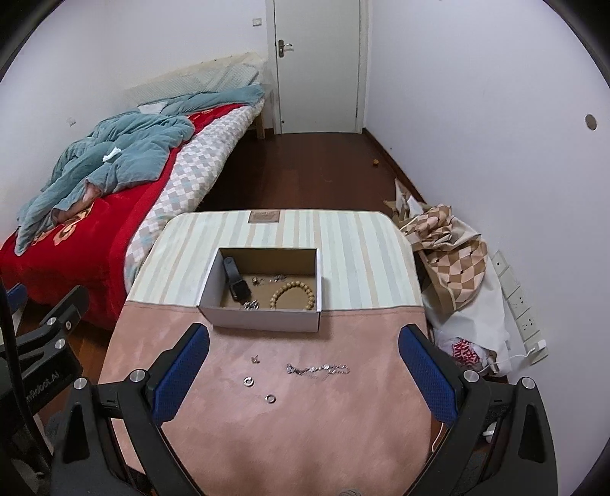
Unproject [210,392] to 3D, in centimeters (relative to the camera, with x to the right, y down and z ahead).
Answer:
(-14.2, 20.4, 29.6)

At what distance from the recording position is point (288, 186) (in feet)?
4.940

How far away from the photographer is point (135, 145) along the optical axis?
0.677 metres

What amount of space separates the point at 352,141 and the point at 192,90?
1696 mm

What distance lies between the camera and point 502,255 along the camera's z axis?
2.128 ft

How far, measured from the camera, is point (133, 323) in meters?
0.365

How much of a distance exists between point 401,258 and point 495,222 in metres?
0.602

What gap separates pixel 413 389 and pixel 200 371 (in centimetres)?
33.5

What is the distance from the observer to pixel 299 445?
24.7 centimetres

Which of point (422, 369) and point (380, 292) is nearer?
point (422, 369)

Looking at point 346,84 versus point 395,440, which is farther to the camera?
point 346,84

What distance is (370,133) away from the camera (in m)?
2.077

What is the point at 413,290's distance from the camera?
0.415 meters

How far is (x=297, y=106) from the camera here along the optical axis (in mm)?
2034

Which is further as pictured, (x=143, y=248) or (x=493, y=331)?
(x=493, y=331)

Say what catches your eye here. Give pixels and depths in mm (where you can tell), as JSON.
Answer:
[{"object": "wooden bead bracelet", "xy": [292, 296]}, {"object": "striped cover", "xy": [355, 260], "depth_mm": 467}, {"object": "tiny earring", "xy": [254, 359], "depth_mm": 336}, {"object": "open cardboard box", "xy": [263, 319], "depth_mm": 335}, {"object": "table", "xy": [343, 237], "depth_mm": 512}, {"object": "small silver chain", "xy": [252, 304]}]

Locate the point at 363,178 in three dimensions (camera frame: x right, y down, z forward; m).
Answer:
(0.432, -0.575, 1.579)

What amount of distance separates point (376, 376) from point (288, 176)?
4.947ft
